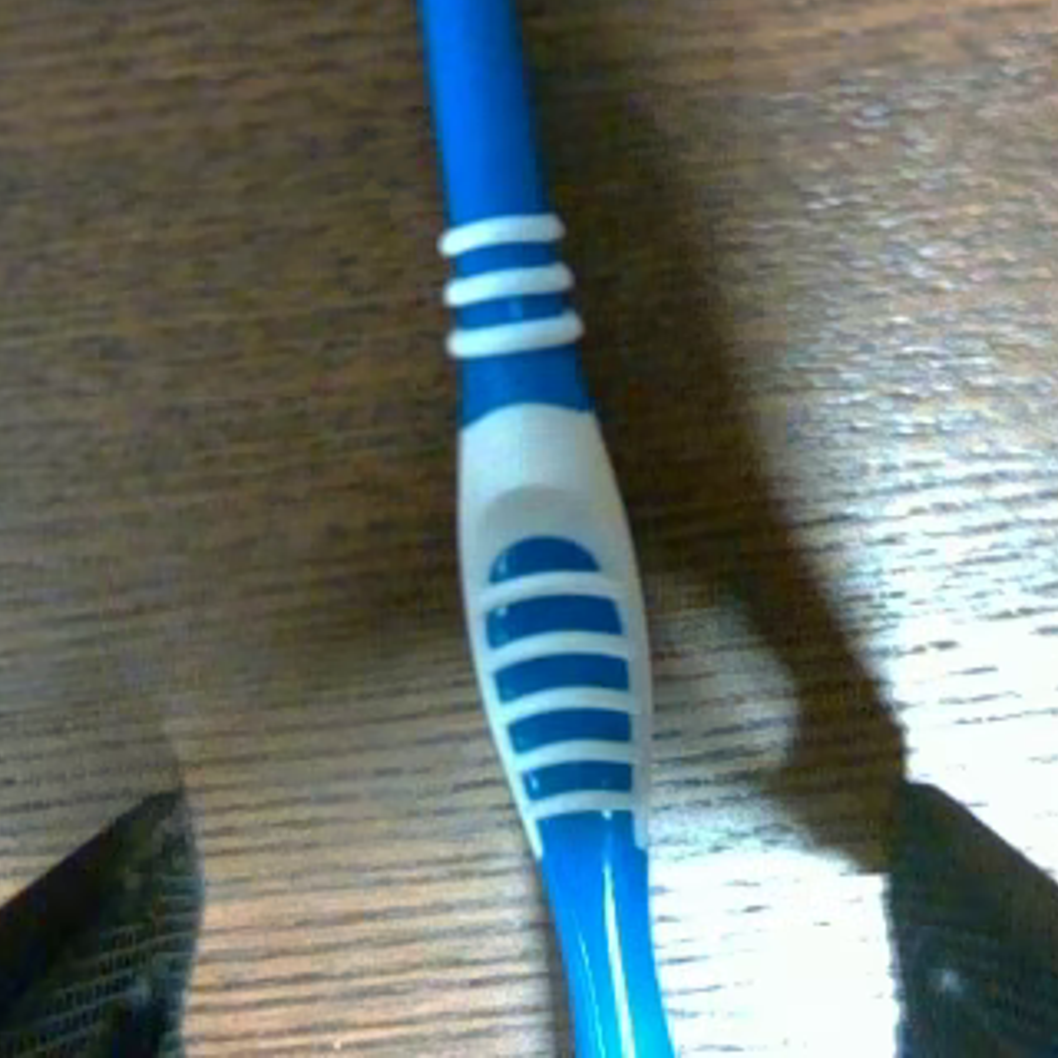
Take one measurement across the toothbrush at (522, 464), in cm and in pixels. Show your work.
Actual size ≈ 1.1 cm
Edges: (461, 472), (605, 454)
Size in pixels = sqrt((605 - 461)^2 + (472 - 454)^2) = 145 px
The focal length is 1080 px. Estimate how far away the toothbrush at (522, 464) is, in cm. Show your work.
Depth = focal length * actual size / size in pixels = 1080 * 1.1 / 145 = 8.2 cm
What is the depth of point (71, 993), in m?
0.072
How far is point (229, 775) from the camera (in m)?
0.096
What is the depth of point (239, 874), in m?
0.099
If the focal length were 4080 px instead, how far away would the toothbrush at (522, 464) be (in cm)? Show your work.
Depth = focal length * actual size / size in pixels = 4080 * 1.1 / 145 = 31.0 cm
